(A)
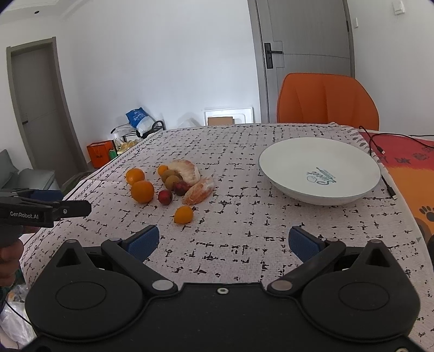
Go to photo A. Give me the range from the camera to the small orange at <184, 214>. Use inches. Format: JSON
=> {"estimate_in": 10}
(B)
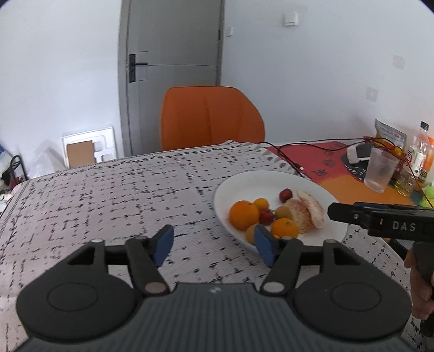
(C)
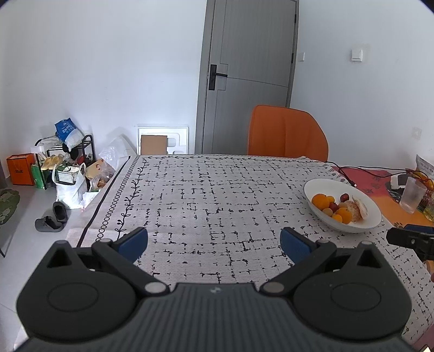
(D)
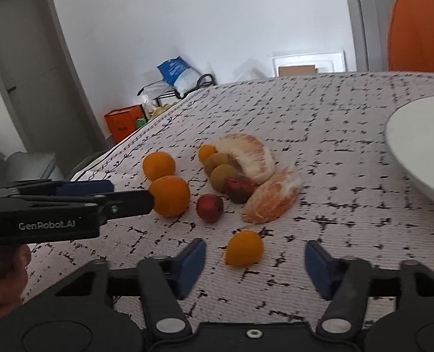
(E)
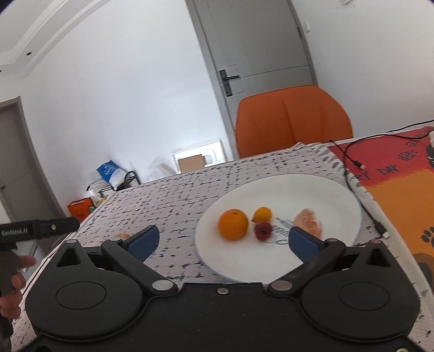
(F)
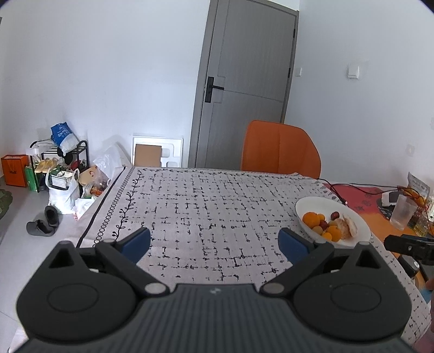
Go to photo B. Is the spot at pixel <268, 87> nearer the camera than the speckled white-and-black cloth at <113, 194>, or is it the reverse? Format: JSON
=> {"estimate": "speckled white-and-black cloth at <113, 194>"}
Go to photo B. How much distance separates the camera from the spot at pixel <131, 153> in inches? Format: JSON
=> {"estimate_in": 64}
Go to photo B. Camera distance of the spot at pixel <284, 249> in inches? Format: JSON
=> {"estimate_in": 3}
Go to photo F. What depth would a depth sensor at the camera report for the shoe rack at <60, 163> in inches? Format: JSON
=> {"estimate_in": 57}
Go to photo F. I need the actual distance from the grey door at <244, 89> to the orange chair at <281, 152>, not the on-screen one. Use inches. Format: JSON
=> {"estimate_in": 38}
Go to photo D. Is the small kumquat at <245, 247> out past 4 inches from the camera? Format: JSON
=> {"estimate": true}
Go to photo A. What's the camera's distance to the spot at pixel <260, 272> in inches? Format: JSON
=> {"estimate_in": 7}
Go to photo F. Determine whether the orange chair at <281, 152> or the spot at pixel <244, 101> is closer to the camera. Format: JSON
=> {"estimate": "orange chair at <281, 152>"}
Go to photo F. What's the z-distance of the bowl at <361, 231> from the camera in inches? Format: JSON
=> {"estimate_in": 15}
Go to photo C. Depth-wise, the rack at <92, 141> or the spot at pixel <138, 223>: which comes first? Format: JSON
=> {"estimate": "spot at pixel <138, 223>"}
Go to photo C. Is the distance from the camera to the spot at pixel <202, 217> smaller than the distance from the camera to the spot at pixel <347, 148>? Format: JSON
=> {"estimate": true}
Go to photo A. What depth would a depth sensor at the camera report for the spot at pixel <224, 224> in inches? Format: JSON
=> {"estimate_in": 10}
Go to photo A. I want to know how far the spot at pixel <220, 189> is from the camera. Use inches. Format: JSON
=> {"estimate_in": 13}
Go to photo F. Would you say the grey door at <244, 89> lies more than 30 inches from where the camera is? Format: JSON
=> {"estimate": true}
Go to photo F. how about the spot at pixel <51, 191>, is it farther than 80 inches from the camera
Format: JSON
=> {"estimate": false}
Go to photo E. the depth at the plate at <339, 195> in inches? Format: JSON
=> {"estimate_in": 9}
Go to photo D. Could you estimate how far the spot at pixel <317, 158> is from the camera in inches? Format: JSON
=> {"estimate_in": 11}
